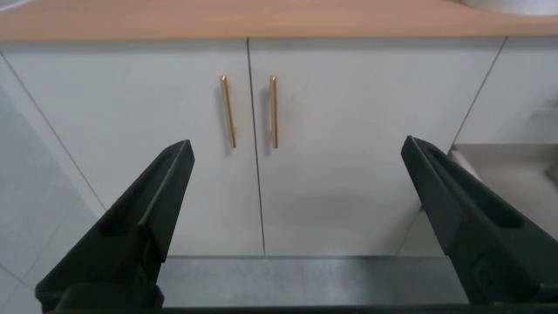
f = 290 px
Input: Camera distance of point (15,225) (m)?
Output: 0.493
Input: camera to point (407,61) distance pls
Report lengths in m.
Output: 0.441
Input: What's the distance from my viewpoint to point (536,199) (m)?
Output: 0.714
